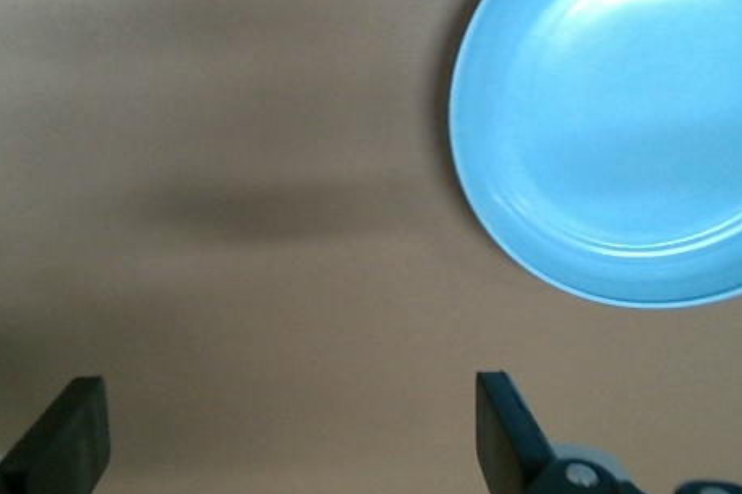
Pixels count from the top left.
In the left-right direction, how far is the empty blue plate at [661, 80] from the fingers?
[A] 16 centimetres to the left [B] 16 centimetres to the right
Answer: B
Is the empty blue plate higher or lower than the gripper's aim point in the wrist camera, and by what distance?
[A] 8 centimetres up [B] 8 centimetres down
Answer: A
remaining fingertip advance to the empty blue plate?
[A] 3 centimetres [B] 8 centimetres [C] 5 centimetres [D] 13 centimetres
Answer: D
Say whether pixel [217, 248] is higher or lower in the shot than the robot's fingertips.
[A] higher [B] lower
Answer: A
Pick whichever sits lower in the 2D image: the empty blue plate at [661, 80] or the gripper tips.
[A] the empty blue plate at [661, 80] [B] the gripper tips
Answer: B
